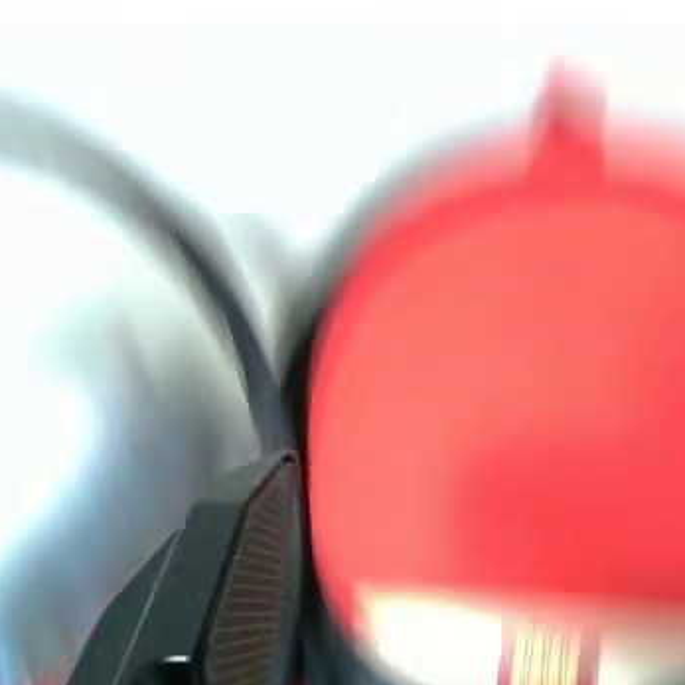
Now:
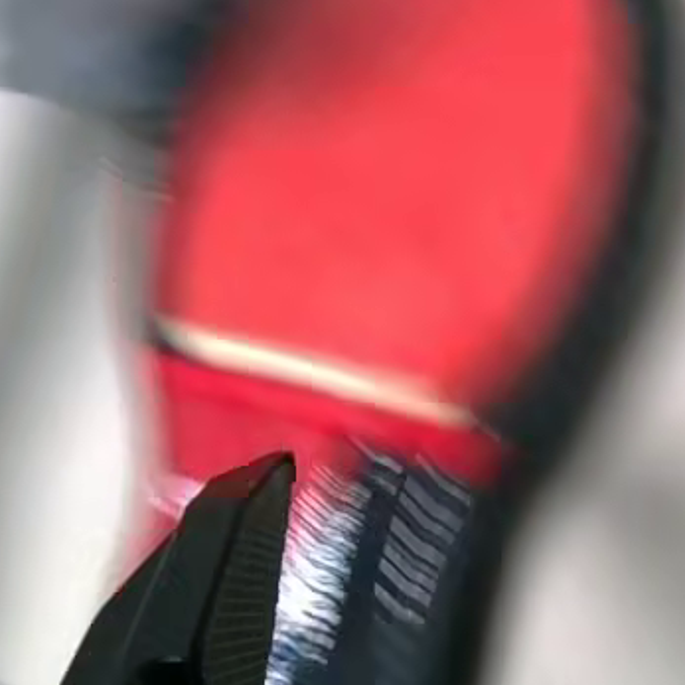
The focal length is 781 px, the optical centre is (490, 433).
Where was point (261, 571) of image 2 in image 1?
on the gripper
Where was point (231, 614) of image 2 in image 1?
on the gripper
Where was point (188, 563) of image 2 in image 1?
on the gripper
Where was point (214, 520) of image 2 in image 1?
on the gripper
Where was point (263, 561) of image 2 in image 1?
on the gripper
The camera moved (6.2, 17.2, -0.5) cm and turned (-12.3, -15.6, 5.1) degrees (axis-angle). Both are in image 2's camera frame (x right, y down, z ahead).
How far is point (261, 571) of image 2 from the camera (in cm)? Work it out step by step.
Match in image 1: it moves with the camera, so can't triangulate
Depth ≈ 10.7 cm
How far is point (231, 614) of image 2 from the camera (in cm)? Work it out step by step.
Match in image 1: it moves with the camera, so can't triangulate
Depth ≈ 8.9 cm
